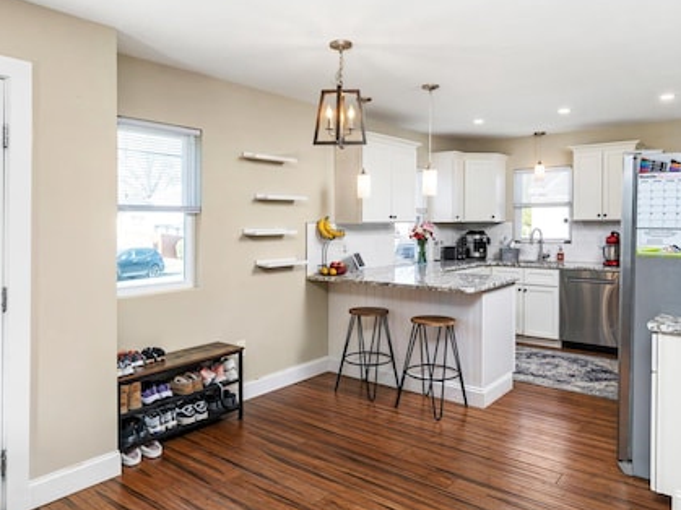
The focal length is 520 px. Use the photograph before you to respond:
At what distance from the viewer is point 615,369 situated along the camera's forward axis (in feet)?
16.6

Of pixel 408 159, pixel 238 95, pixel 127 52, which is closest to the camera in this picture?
pixel 127 52

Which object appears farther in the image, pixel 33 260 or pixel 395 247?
pixel 395 247

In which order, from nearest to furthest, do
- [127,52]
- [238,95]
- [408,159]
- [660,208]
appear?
[660,208] < [127,52] < [238,95] < [408,159]

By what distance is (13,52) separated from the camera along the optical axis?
257 cm

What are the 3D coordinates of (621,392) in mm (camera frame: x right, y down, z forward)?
(1615, 783, 2959)

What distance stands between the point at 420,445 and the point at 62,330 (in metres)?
2.20

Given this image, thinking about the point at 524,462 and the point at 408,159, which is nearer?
the point at 524,462

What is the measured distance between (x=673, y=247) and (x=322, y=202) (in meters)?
3.02

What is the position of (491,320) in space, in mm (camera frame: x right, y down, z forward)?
(1209, 518, 4119)

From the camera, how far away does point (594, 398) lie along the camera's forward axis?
13.9 ft

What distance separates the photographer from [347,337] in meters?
4.78

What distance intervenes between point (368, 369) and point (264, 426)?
122cm

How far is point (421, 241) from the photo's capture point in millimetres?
5690

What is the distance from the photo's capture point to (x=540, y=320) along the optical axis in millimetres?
6063

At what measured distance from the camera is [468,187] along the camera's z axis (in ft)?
21.3

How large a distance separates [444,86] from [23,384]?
3.49 m

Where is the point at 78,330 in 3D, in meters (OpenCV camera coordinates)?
(-1.40, 0.40, 2.88)

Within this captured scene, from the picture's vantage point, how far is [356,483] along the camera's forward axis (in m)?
2.91

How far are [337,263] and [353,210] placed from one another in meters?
0.55

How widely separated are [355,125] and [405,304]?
1.81 m

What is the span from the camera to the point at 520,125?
5.85m

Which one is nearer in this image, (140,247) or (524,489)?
(524,489)
